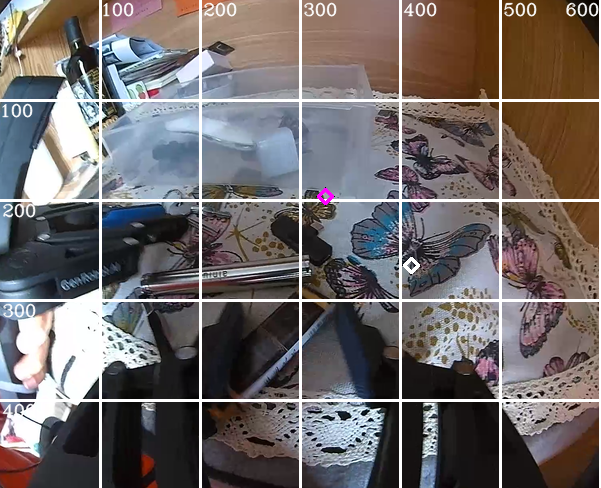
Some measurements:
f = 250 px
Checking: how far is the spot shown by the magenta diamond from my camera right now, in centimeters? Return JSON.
{"result_cm": 18.4}
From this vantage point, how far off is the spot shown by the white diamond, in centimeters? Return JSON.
{"result_cm": 13.8}
